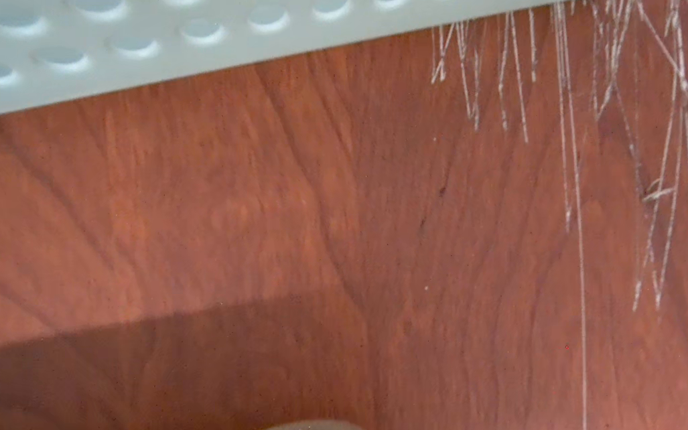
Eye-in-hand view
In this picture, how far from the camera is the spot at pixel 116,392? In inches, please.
Its depth is about 4.9 in.

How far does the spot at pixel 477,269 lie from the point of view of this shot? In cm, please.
Somewhere near 12.7 cm.

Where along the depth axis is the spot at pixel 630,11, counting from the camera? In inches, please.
5.4 in.

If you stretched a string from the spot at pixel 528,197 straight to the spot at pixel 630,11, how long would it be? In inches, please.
2.5 in or so.

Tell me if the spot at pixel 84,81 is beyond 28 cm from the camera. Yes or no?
no

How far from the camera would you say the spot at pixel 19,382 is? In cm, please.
Depth: 12.4 cm.

